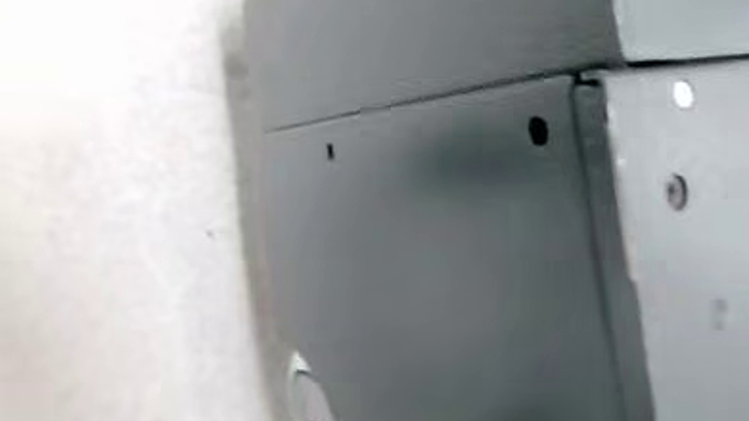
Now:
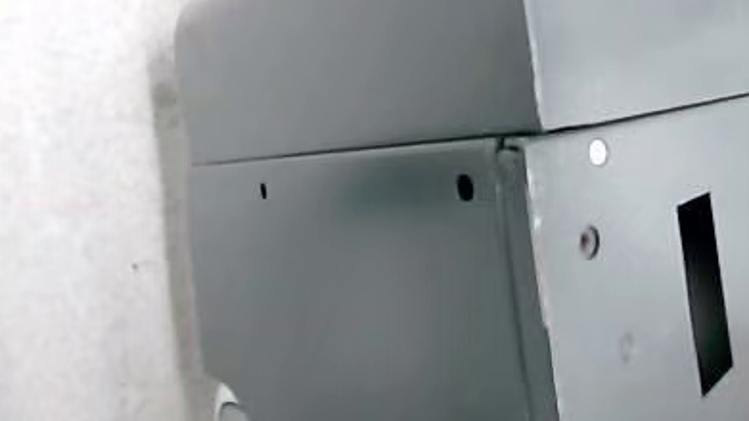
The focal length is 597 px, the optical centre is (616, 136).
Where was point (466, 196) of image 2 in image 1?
[540, 140]
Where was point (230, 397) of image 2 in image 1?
[303, 365]
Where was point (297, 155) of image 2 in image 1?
[363, 114]
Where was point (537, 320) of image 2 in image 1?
[622, 271]
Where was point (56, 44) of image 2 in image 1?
[132, 15]
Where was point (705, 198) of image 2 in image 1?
out of view
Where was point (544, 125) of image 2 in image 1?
[626, 54]
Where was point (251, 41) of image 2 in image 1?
out of view
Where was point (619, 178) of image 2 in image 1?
[707, 126]
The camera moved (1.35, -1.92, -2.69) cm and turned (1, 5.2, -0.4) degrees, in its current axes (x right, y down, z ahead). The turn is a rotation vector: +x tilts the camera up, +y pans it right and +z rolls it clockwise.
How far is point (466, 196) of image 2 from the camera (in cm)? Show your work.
In image 1: (540, 140)
Lens distortion: small
Corrected for the turn = (540, 140) rotated by (-1, -5.2, 0.4) degrees = (484, 150)
Parallax in y = 150 - 196 = -46 px
Pixels from centre = 150 - 136 = 14 px
Depth = (focal length * move down - pixels from centre * move ahead) / parallax = (597 * (-1.92) - 14 * (-2.69)) / (-46) = (-1146.24 - (-37.66)) / (-46) = -1108.58 / (-46) = 24.1 cm
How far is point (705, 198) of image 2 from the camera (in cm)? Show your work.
In image 1: out of view, so can't triangulate
Depth by eye: about 31.9 cm
